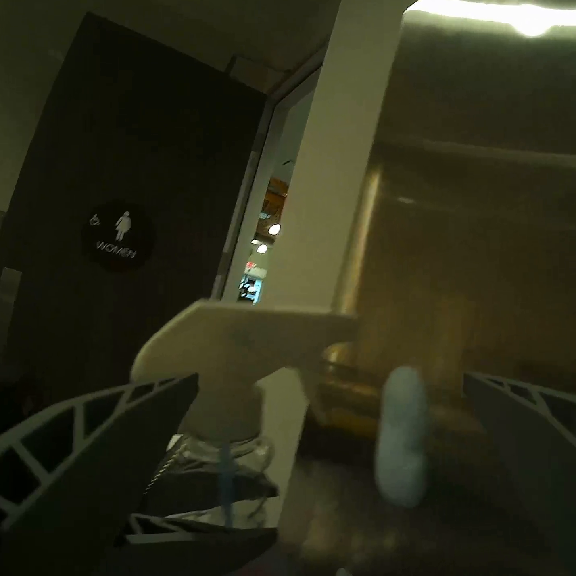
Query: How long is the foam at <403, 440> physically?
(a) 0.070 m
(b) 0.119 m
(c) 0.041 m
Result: a
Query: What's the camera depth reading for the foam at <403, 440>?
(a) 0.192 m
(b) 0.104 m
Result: a
